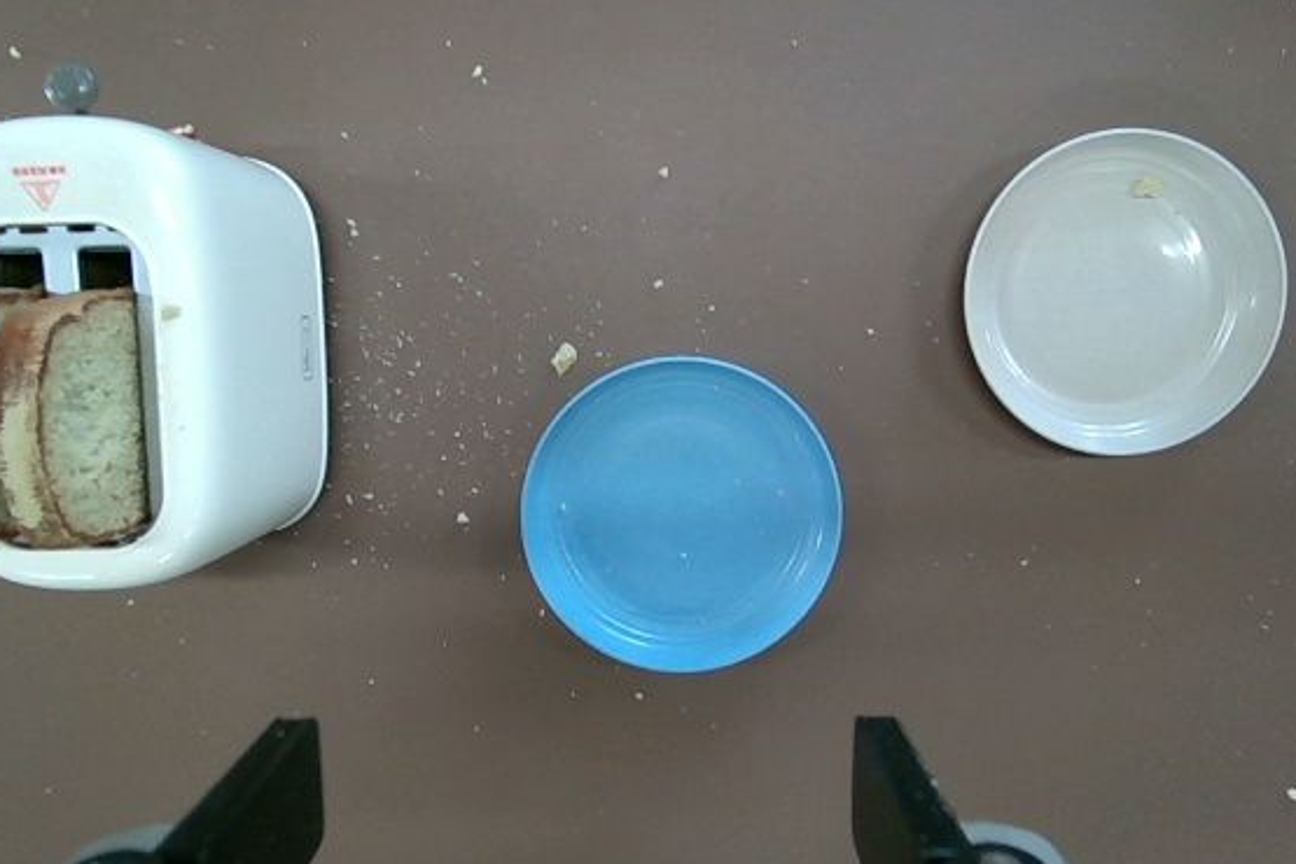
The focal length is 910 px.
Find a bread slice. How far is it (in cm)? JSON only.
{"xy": [66, 372], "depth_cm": 36.5}
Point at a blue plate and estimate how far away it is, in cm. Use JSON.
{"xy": [683, 496], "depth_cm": 57.7}
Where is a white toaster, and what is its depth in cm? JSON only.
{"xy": [66, 204], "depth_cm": 40.6}
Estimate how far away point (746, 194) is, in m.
0.567
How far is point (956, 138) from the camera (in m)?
0.563
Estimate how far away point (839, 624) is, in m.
0.589
